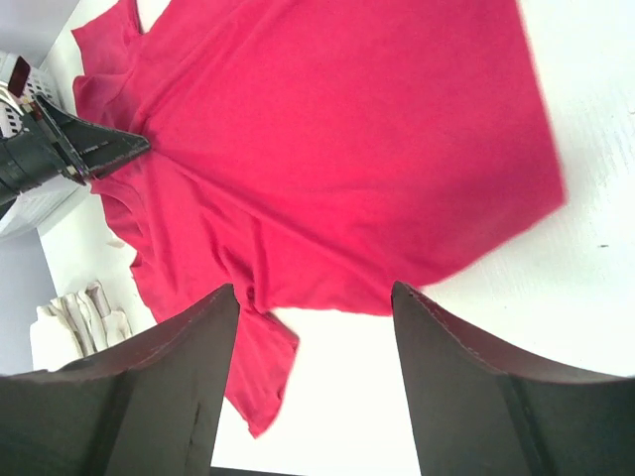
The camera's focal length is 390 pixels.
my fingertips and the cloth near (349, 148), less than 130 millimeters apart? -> No
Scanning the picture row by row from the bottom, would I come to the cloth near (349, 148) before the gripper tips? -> No
